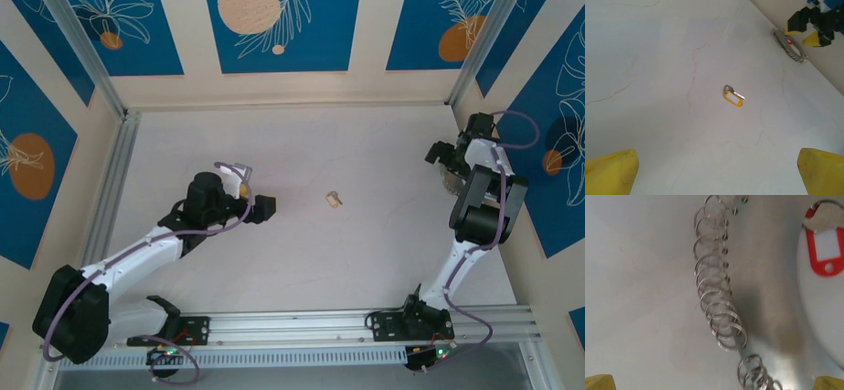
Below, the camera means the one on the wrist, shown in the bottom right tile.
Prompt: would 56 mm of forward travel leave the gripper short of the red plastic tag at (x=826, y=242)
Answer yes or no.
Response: yes

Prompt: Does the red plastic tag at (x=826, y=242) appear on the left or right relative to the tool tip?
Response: right

